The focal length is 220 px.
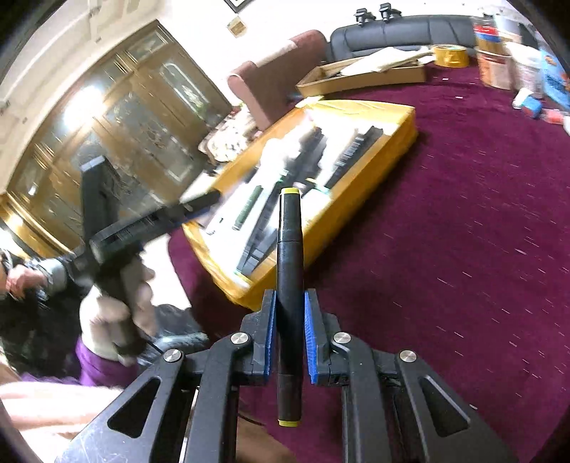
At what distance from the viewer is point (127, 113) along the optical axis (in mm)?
1898

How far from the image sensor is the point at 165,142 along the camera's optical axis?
240.2 cm

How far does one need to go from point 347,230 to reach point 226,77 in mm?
1428

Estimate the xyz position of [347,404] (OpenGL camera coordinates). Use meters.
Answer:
(0.019, -0.050, -0.052)

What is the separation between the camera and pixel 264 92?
1.186 metres

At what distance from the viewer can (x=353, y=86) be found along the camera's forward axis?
1.235ft

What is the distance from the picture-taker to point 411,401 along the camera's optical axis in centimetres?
4.5

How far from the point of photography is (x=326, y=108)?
1.083 ft

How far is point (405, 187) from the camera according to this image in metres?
0.198

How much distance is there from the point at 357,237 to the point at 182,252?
292 mm

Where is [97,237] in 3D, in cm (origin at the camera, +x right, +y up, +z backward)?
(-15.9, 0.3, -13.3)

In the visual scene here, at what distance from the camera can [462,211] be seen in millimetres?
151

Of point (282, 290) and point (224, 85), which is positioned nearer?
point (282, 290)

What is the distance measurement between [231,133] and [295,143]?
176.6 centimetres

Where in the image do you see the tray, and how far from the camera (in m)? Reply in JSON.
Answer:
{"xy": [399, 142], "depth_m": 0.212}

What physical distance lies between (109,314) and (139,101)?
3126 millimetres

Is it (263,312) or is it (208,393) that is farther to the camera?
(263,312)

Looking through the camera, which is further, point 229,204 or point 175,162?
point 175,162
